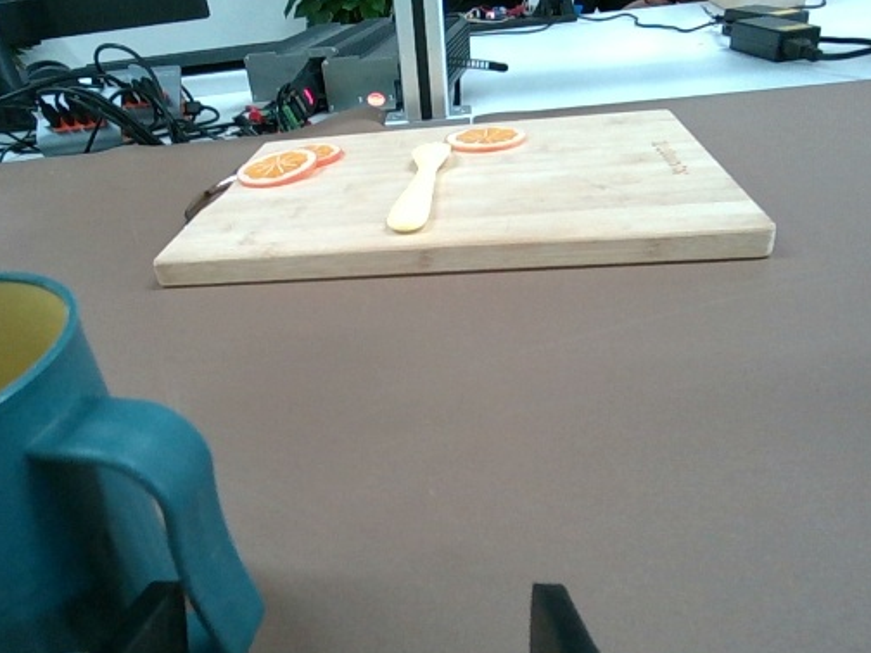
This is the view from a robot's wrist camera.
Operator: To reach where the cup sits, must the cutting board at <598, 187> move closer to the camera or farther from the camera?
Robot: Closer.
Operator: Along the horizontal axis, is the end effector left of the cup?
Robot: No.
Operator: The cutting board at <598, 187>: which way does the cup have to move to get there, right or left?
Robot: Right.
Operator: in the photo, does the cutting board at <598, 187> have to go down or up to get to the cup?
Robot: Down.
